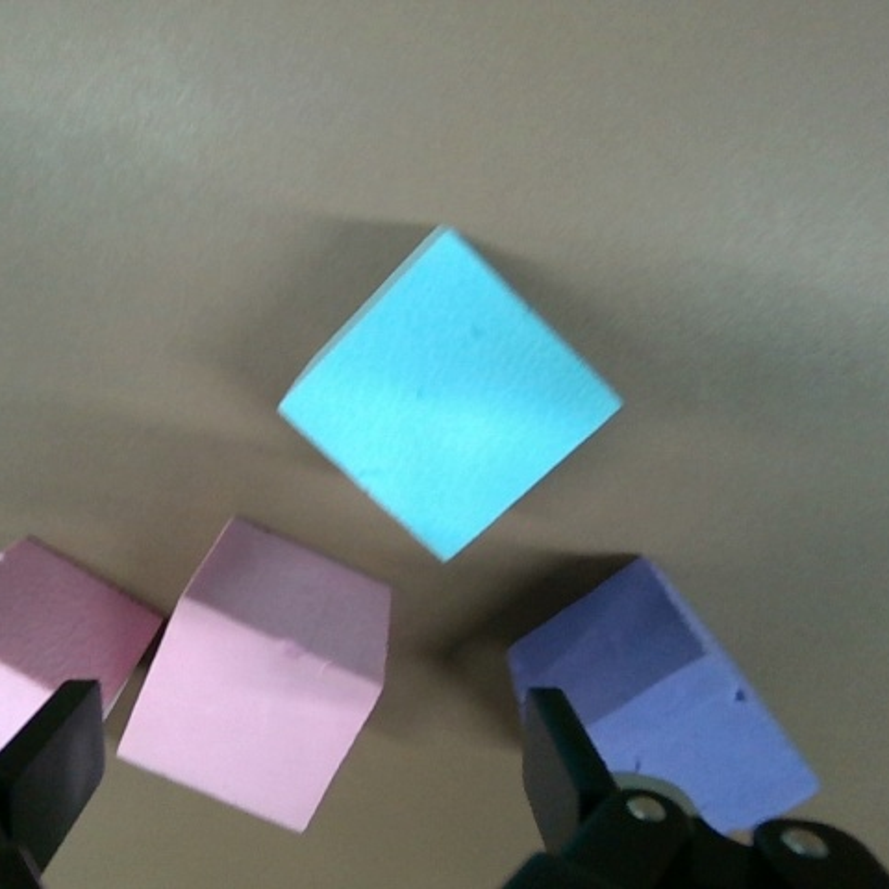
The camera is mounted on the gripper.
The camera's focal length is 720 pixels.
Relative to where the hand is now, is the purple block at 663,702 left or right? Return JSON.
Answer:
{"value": "right"}
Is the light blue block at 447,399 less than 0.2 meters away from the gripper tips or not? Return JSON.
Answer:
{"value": true}
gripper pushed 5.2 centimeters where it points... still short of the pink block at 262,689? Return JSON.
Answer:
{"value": false}
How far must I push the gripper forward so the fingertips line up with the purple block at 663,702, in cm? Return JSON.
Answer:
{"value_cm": 3.4}
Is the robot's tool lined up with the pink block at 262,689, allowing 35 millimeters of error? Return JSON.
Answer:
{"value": true}
